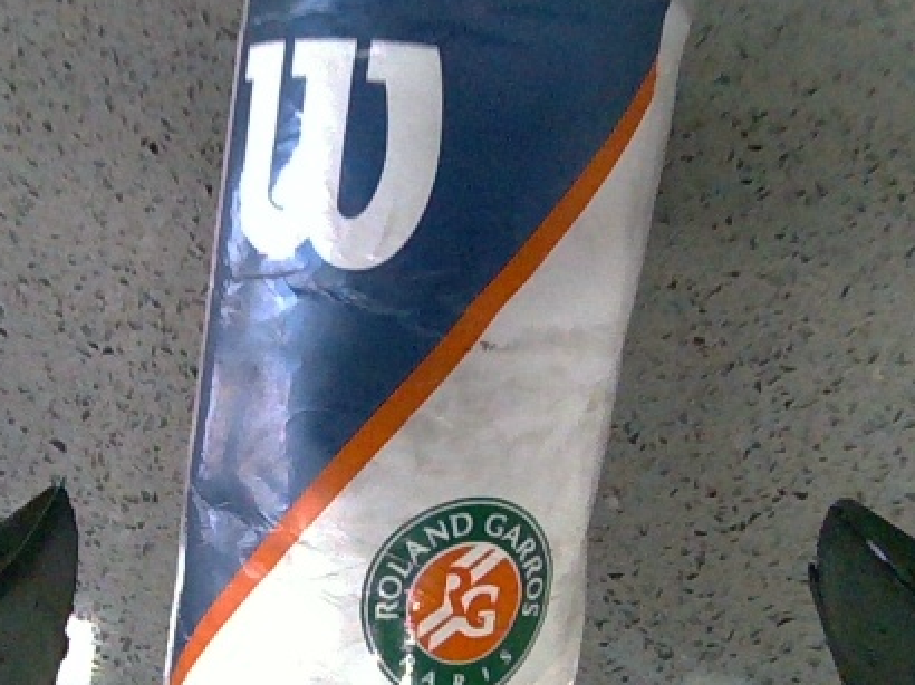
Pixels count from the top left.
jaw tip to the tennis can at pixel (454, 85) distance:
2.1 inches
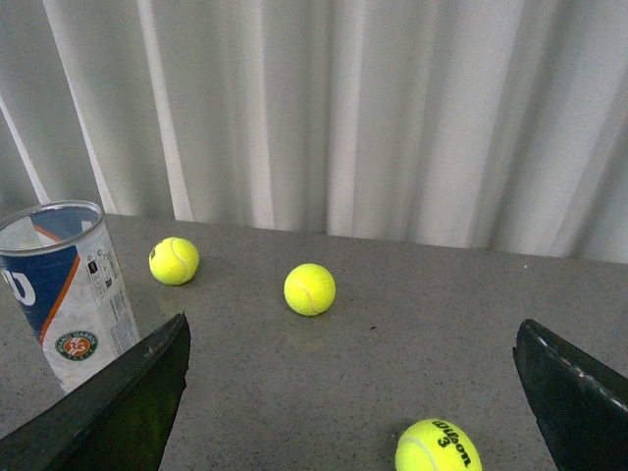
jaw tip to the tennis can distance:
10.1 inches
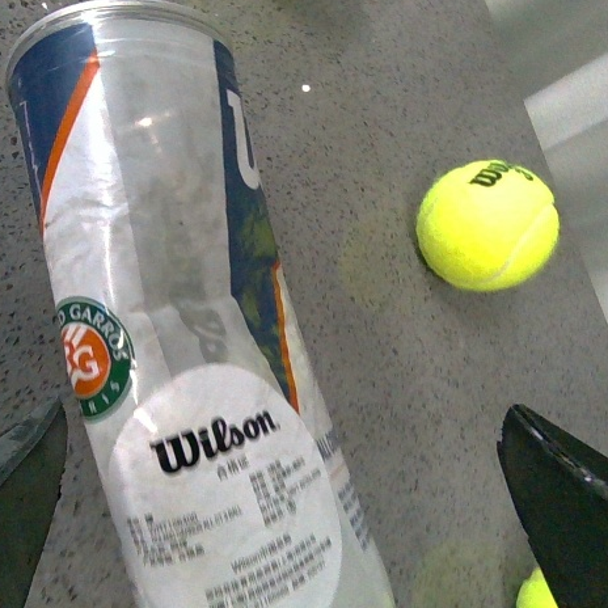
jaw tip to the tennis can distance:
0.9 inches
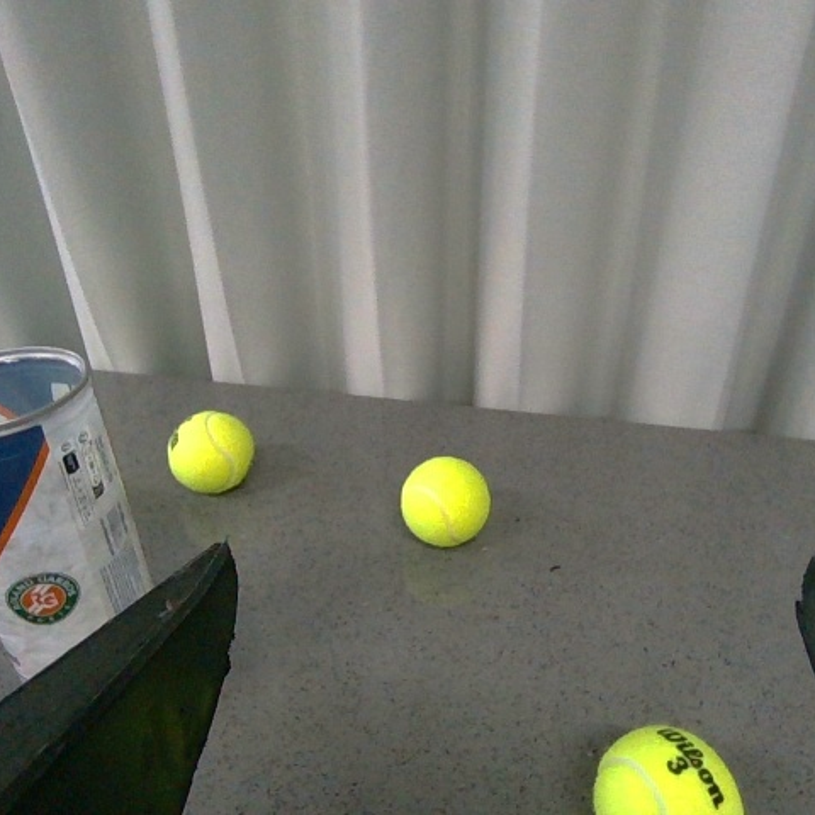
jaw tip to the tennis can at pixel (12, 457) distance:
10.1 inches
